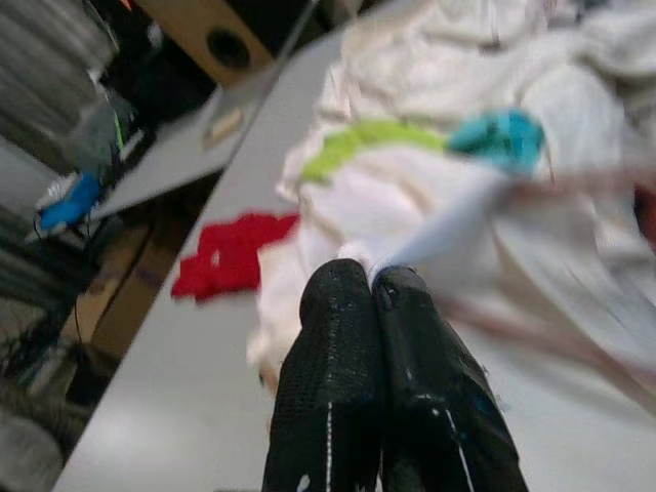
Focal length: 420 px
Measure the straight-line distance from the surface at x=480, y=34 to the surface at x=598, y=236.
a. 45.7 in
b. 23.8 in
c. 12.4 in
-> c
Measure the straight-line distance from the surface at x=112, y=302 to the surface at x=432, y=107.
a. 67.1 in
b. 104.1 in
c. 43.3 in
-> c
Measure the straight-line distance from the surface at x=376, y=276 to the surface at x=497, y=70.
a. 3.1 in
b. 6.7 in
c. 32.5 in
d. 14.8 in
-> d
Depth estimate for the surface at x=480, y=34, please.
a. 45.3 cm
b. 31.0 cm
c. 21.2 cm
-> a
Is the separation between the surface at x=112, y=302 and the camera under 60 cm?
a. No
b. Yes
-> a
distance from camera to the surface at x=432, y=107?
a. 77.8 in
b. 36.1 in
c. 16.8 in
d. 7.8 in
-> c
